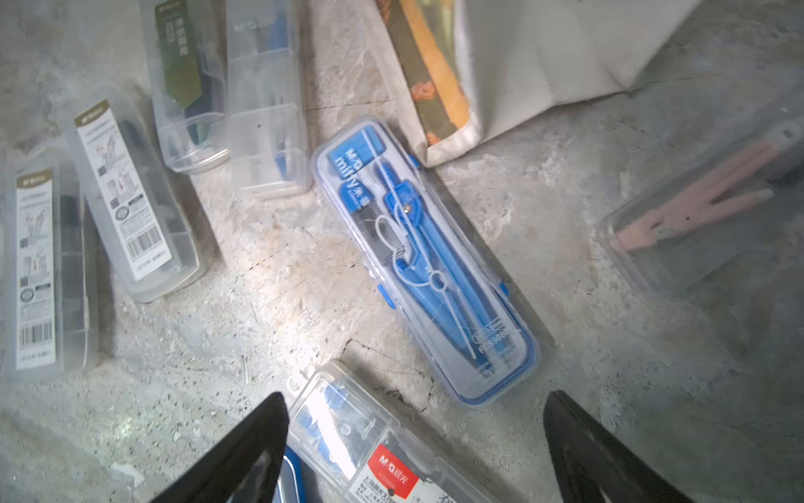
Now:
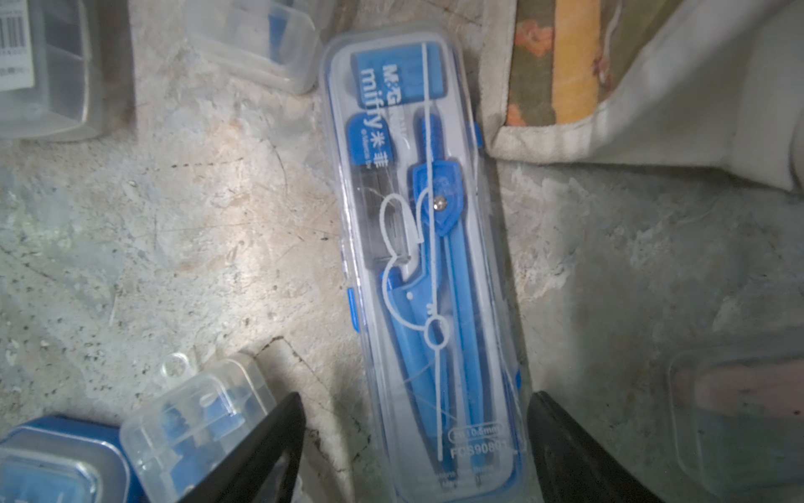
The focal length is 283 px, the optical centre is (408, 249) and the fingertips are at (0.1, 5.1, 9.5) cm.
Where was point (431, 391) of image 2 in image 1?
[450, 317]
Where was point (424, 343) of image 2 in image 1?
[433, 291]
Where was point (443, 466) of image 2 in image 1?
[478, 361]
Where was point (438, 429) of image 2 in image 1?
[465, 339]
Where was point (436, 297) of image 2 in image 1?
[429, 261]
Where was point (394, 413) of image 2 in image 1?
[435, 343]
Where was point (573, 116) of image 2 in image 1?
[463, 121]
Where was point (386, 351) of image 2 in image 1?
[414, 308]
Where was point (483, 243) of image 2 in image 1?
[445, 217]
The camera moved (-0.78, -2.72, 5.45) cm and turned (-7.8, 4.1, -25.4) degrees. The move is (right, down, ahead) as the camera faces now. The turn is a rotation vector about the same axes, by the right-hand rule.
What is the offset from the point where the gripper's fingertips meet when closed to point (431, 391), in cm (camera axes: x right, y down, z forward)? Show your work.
Match in image 1: (450, 317)
Lens distortion: small
Corrected for the turn = (450, 317) rotated by (7.8, -4.1, 25.4) degrees = (405, 285)
Parallax in y = 285 − 391 = -106 px
Pixels from centre = 285 − 249 = 36 px
Depth = (focal length × move down − pixels from centre × move ahead) / parallax = (283 × (-2.72) − 36 × 5.45) / (-106) = (-769.76 − 196.2) / (-106) = -965.96 / (-106) = 9.1 cm
Right of the camera ≈ 0.7 cm
Down from the camera ≈ 4.3 cm
From the fingertips = (right, down, depth) − fingertips = (0.7, 4.3, 9.1) − (0.1, 5.1, 9.5) = (0.6, -0.8, -0.4) cm
Would the fingertips close on that exact spot? yes
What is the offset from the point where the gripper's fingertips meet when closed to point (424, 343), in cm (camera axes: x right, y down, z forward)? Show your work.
Match in image 1: (433, 291)
Lens distortion: small
Corrected for the turn = (433, 291) rotated by (7.8, -4.1, 25.4) degrees = (401, 255)
Parallax in y = 255 − 343 = -88 px
Pixels from centre = 255 − 249 = 6 px
Depth = (focal length × move down − pixels from centre × move ahead) / parallax = (283 × (-2.72) − 6 × 5.45) / (-88) = (-769.76 − 32.7) / (-88) = -802.46 / (-88) = 9.1 cm
Right of the camera ≈ 0.5 cm
Down from the camera ≈ 2.8 cm
From the fingertips = (right, down, depth) − fingertips = (0.5, 2.8, 9.1) − (0.1, 5.1, 9.5) = (0.4, -2.3, -0.4) cm
Would the fingertips close on that exact spot? no
